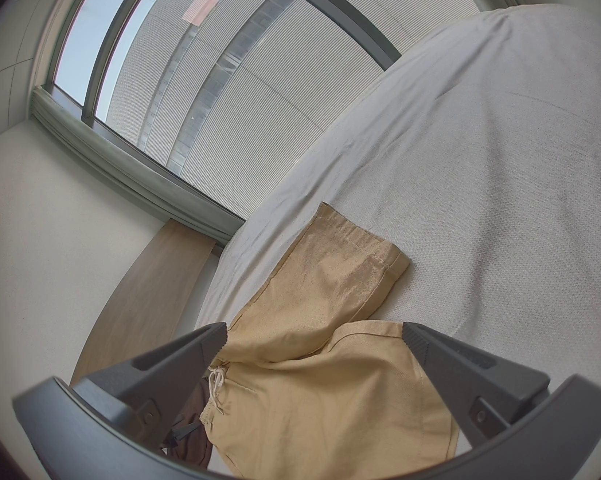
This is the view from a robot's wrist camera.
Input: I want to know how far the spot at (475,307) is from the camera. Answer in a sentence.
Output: The camera sees the spot at (475,307) at a depth of 9.8 centimetres.
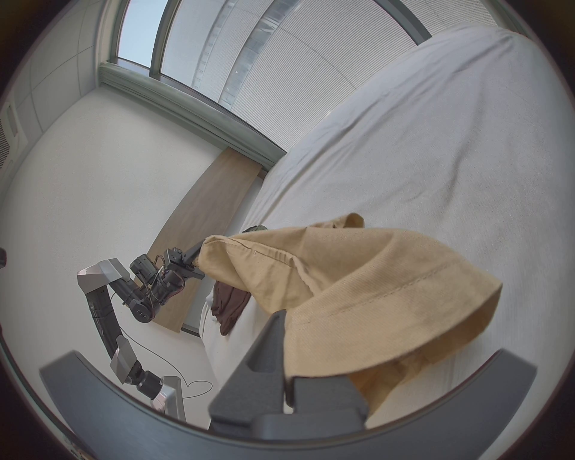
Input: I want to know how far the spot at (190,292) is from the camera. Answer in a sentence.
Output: The camera sees the spot at (190,292) at a depth of 84.0 centimetres.
